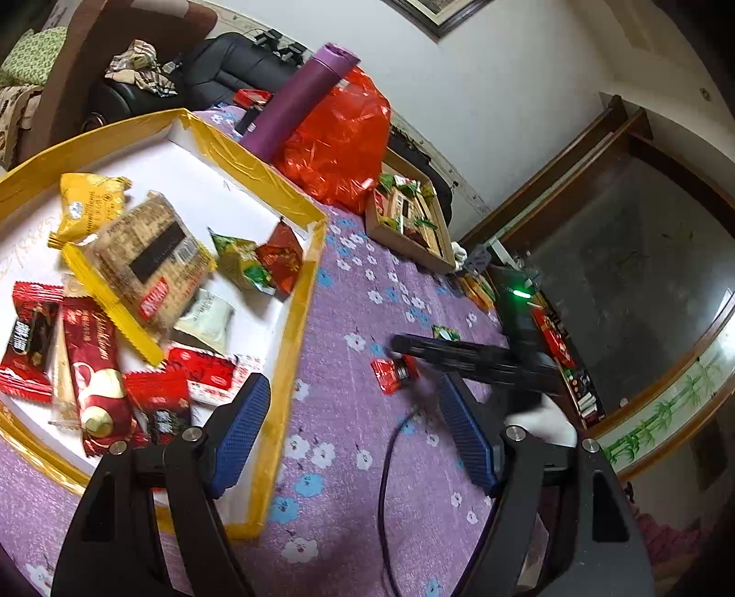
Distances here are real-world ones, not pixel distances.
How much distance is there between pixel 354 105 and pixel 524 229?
1.538 m

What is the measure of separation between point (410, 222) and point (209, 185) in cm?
37.6

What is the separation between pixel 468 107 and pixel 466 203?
2.403 feet

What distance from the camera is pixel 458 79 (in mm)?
1273

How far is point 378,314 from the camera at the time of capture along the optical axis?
349 mm

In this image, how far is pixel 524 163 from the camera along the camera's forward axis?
1.643m

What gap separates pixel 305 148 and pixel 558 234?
1807 mm

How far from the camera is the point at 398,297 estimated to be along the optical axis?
1.354 feet

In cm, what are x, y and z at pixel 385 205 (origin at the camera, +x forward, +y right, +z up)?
(53.3, 6.2, 18.9)

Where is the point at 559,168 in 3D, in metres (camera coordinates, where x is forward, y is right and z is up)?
(1.365, 1.373, 0.887)

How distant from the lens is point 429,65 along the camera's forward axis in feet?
4.021

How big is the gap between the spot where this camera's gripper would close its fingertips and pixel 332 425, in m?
0.095

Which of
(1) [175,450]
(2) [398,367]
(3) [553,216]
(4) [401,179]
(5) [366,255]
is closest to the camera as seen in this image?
(1) [175,450]

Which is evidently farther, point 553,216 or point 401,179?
point 553,216

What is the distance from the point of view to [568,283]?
5.238 feet

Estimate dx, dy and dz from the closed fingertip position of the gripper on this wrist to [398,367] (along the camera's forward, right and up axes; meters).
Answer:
(0.175, 0.050, -0.039)

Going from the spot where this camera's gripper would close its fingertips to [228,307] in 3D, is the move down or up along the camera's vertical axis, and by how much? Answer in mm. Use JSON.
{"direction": "up", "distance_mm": 31}

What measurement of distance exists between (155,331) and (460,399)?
14.8cm

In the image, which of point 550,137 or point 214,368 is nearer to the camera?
point 214,368

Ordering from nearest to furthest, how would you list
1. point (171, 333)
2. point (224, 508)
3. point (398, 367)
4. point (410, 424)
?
point (224, 508)
point (171, 333)
point (410, 424)
point (398, 367)

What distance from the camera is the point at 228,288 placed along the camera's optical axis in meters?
0.206

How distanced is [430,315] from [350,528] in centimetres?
35.5

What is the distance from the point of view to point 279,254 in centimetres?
22.6

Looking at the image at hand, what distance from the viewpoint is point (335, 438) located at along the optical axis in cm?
19.5

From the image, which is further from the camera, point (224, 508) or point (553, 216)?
point (553, 216)

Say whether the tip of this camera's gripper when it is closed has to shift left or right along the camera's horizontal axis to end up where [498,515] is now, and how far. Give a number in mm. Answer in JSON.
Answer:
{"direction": "right", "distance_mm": 32}

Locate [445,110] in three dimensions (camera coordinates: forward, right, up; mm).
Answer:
(1437, 583, 1214)
